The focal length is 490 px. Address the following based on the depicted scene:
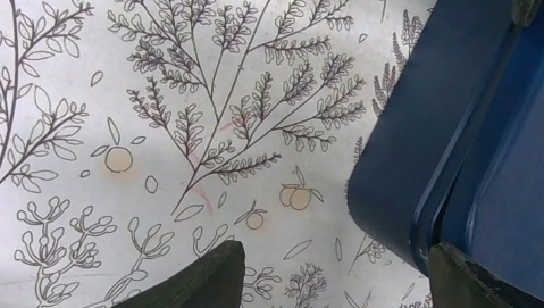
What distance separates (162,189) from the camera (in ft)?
0.605

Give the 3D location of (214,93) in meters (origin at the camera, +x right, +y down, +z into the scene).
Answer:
(-0.020, -0.021, 0.184)

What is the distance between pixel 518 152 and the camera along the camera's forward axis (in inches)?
5.46

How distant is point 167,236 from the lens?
18.8 centimetres

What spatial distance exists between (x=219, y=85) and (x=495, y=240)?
10.9 cm

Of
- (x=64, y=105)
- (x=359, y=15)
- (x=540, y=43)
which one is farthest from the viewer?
(x=359, y=15)

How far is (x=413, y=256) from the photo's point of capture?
6.13 inches

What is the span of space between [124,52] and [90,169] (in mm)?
41

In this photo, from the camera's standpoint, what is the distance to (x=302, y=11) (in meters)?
0.188

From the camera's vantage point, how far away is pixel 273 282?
0.203 meters

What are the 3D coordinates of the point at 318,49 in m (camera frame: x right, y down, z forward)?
(0.018, -0.040, 0.192)

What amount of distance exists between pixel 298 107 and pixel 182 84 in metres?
0.044

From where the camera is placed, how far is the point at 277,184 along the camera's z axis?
7.73 inches

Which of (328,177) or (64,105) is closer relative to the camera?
(64,105)

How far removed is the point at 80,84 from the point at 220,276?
87 millimetres

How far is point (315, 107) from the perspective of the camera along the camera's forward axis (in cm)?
19.5

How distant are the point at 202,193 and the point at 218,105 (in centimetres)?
3.4

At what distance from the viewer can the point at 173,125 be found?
18.2 cm

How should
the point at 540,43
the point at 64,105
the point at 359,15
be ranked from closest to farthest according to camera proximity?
the point at 540,43, the point at 64,105, the point at 359,15

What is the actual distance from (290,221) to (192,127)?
0.054 m

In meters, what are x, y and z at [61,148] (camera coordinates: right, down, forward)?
(-0.069, -0.001, 0.173)

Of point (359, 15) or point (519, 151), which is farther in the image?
point (359, 15)

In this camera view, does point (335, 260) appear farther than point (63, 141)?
Yes
